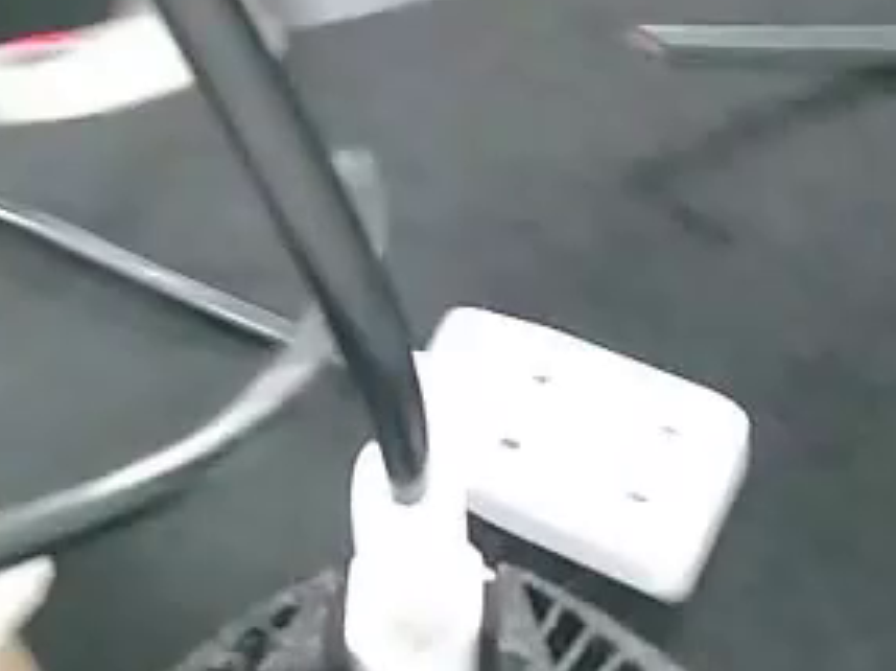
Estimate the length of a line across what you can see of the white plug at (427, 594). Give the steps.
Real span ~ 1.2 cm
Endpoints: (346, 594), (484, 594)
Span in the image = 484 - 346 = 138 px
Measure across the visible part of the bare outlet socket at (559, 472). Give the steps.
Real span ~ 3.2 cm
Endpoints: (531, 540), (609, 352)
Span in the image = sqrt((609 - 531)**2 + (540 - 352)**2) = 204 px
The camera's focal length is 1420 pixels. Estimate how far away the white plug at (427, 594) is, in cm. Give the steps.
Distance = focal length * real span / span in the image = 1420 * 1.2 / 138 = 12.3 cm
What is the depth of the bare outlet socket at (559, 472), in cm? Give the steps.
Distance = focal length * real span / span in the image = 1420 * 3.2 / 204 = 22.3 cm
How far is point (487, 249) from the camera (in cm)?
25.5
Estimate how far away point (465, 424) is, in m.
0.224
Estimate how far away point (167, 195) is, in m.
0.264
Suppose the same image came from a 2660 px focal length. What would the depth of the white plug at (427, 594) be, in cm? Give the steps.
Distance = focal length * real span / span in the image = 2660 * 1.2 / 138 = 23.1 cm
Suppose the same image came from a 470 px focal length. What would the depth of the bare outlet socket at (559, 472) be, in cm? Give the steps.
Distance = focal length * real span / span in the image = 470 * 3.2 / 204 = 7.4 cm
